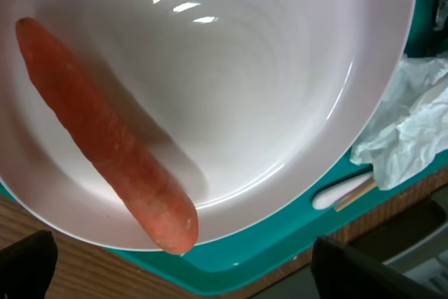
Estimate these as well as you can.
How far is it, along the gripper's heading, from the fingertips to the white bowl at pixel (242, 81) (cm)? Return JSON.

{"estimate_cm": 6.5}

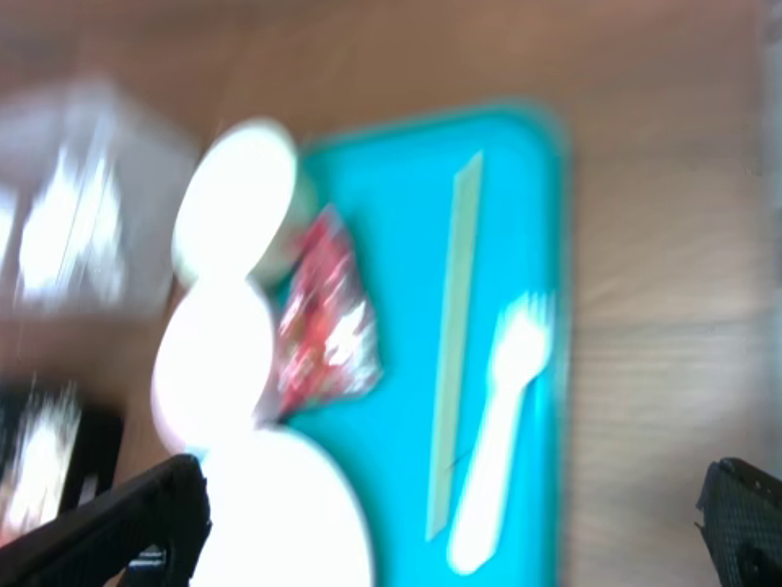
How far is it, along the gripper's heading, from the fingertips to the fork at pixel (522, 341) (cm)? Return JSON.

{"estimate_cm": 20.6}

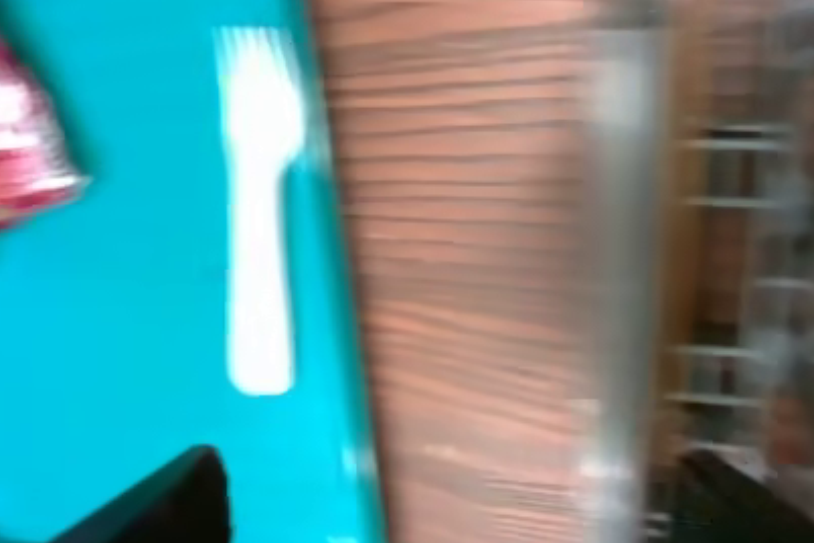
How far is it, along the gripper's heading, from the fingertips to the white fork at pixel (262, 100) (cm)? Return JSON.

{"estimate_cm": 18.7}

